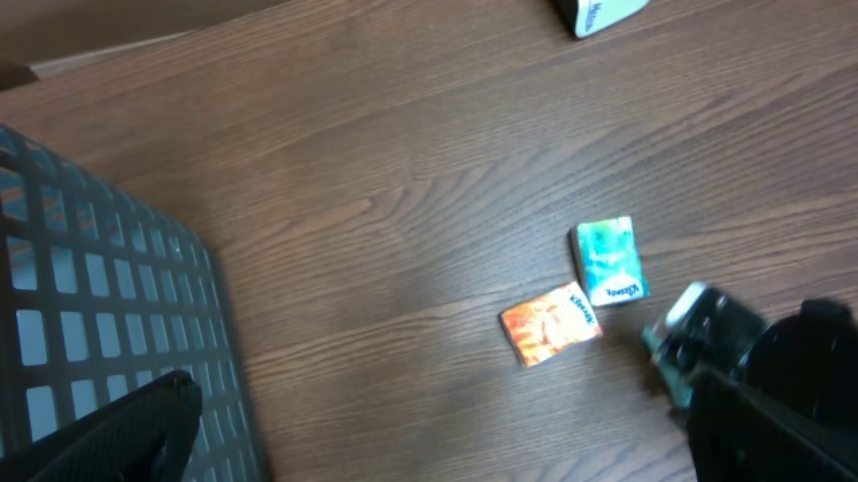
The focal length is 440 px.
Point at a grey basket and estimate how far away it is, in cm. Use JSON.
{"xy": [117, 316], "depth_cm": 25.5}
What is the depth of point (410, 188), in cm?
44.1
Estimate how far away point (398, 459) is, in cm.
39.9
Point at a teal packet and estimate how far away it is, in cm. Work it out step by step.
Location: (611, 280)
Edge pixels: (600, 221), (618, 302)
Apparent span = √((618 - 600)² + (302 - 221)²) = 83 px
Physical span ≈ 7.3 cm
Distance = focal length × physical span / apparent span = 440 × 7.3 / 83 = 38.7 cm
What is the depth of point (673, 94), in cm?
43.0
